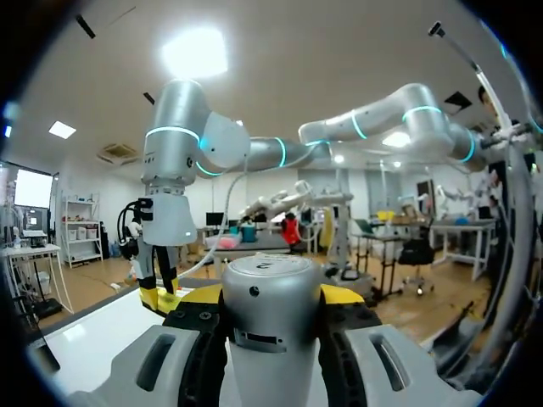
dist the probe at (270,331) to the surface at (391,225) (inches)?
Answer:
about 180.3 in
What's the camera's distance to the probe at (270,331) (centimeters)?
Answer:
about 7.0 cm
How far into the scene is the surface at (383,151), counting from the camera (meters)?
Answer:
about 3.862 m
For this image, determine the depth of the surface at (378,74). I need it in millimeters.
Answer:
about 1468 mm
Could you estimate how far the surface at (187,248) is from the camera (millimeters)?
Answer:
about 3289 mm
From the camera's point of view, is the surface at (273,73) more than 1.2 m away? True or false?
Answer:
true
